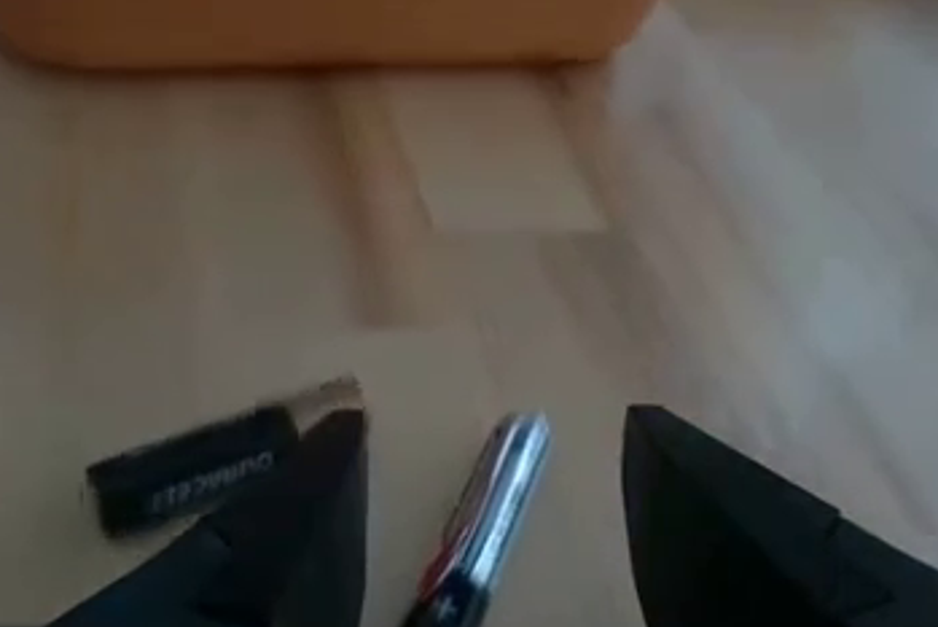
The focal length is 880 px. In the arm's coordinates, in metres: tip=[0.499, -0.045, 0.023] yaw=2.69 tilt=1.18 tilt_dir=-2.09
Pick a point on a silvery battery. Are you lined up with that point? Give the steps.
Silvery battery: pixel (482, 536)
Spot straight below the gripper: (431, 549)
Gap right in the image ≈ 0.008 m
Gap up in the image ≈ 0.002 m
Image right, in the arm's axes = (cos(yaw), sin(yaw)) = (cos(2.69), sin(2.69)) = (-0.900, 0.436)
Image up, in the arm's axes = (-sin(yaw), cos(yaw)) = (-0.436, -0.900)
Move = gap right * image right + gap up * image up = 0.008 * (-0.900, 0.436) + 0.002 * (-0.436, -0.900) = (-0.008, 0.002) m
Goal = tip + move = (0.499, -0.045) + (-0.008, 0.002) = (0.491, -0.043) m
Length of the move = sqrt((-0.008)^2 + 0.002^2) = 0.008 m
Lined up (within 0.02 m)? 0.008 < 0.02, so yes
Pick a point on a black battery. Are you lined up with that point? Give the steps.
Black battery: pixel (208, 472)
Spot straight below the gripper: (431, 549)
Gap right in the image ≈ -0.033 m
Gap up in the image ≈ 0.006 m
Image right, in the arm's axes = (cos(yaw), sin(yaw)) = (cos(2.69), sin(2.69)) = (-0.900, 0.436)
Image up, in the arm's axes = (-sin(yaw), cos(yaw)) = (-0.436, -0.900)
Move = gap right * image right + gap up * image up = -0.033 * (-0.900, 0.436) + 0.006 * (-0.436, -0.900) = (0.027, -0.020) m
Goal = tip + move = (0.499, -0.045) + (0.027, -0.020) = (0.526, -0.065) m
Length of the move = sqrt(0.027^2 + (-0.020)^2) = 0.034 m
Lined up (within 0.02 m)? 0.034 >= 0.02, so no
